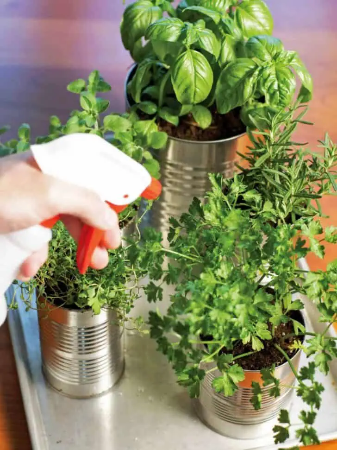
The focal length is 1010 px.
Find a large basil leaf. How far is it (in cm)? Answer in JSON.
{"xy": [235, 84], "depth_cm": 85.7}
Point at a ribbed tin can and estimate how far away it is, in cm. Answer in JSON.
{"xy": [188, 171], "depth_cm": 93.2}
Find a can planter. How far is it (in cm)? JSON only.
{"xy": [82, 345], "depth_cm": 83.7}
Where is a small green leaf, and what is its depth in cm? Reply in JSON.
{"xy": [191, 77], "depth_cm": 86.3}
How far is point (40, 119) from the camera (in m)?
1.083
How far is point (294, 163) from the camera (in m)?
0.827
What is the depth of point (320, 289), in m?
0.724
